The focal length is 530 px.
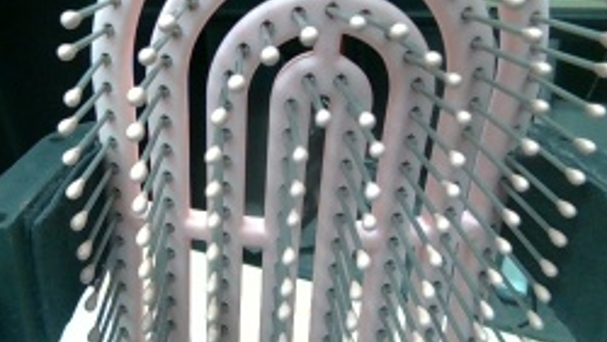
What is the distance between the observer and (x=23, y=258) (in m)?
0.07

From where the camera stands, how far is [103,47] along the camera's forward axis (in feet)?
0.27

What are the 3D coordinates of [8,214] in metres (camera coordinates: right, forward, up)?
(-0.039, 0.067, -0.006)

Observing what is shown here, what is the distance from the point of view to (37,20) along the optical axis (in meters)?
1.23

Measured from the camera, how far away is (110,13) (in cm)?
8.0

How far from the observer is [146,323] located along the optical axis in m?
0.09

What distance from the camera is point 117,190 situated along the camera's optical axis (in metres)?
0.09

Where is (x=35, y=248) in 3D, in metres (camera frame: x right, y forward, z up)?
(-0.036, 0.069, -0.010)

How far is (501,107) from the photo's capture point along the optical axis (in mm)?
89

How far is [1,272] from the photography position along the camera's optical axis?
0.07 m

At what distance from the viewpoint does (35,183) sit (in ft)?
0.24
